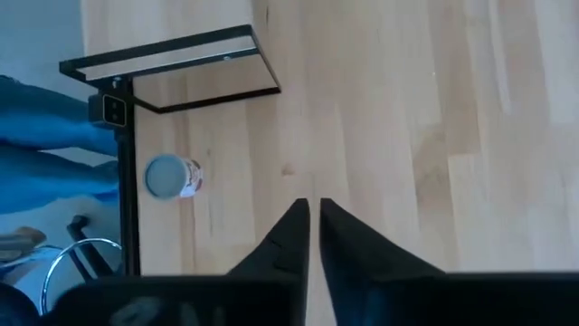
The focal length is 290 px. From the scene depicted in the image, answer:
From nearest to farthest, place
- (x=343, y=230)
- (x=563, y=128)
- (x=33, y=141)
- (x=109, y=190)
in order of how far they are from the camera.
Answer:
(x=343, y=230)
(x=563, y=128)
(x=33, y=141)
(x=109, y=190)

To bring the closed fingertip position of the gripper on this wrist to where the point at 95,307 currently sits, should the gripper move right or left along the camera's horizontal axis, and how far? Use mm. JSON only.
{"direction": "left", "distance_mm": 34}

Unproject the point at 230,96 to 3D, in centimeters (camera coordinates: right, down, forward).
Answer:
(-9.5, -10.0, 46.4)

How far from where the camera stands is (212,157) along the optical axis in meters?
0.460

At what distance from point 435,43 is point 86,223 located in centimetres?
155.1

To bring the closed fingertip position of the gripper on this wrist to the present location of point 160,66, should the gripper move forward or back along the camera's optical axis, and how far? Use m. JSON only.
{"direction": "forward", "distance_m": 0.191}

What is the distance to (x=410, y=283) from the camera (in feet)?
0.159

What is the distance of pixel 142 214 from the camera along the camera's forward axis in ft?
1.539

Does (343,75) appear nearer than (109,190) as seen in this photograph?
Yes

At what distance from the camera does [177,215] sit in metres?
0.460

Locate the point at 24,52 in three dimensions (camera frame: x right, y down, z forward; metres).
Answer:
(-1.345, -0.543, 1.471)

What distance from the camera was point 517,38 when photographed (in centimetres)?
40.8

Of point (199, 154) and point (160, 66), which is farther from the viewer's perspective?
point (199, 154)

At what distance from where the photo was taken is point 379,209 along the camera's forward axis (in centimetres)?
41.6

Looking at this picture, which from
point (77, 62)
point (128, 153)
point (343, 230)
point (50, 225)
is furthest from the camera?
point (50, 225)

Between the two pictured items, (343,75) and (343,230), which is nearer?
(343,230)

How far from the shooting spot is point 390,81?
1.409ft

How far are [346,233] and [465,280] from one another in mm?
47

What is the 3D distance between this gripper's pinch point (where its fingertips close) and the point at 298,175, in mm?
329

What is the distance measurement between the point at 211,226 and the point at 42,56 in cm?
163.1

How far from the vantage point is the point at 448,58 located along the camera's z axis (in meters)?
0.420

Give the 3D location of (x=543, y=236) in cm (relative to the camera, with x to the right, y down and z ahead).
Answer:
(33.3, 10.2, 38.2)

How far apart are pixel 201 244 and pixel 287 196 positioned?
0.501 ft

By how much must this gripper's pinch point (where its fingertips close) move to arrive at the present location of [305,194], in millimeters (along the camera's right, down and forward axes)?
(11, 32, 324)

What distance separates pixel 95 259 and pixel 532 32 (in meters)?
1.554

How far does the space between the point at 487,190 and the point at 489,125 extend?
0.296 ft

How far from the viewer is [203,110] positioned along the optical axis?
0.469 metres
